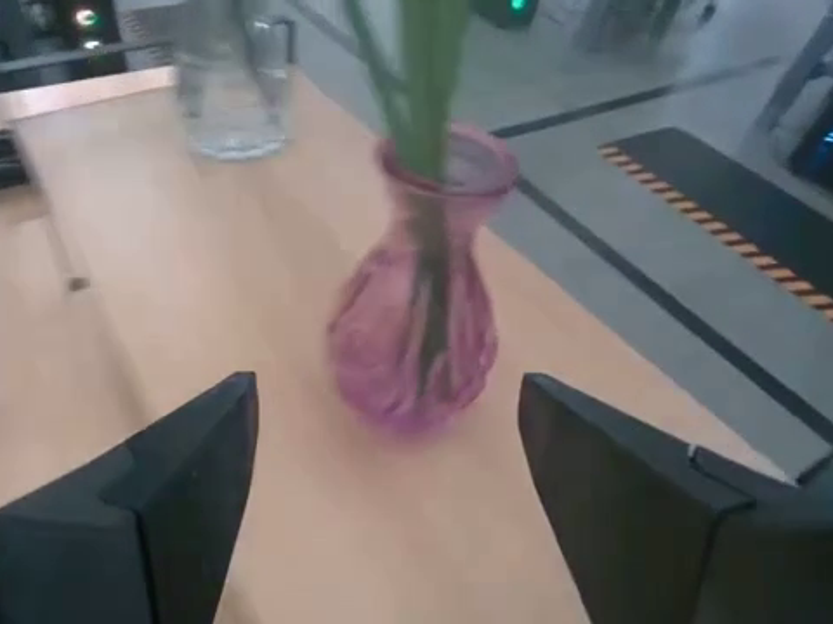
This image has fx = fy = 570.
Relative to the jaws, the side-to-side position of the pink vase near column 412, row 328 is 14 millimetres right.
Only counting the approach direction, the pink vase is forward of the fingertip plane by 74 millimetres.
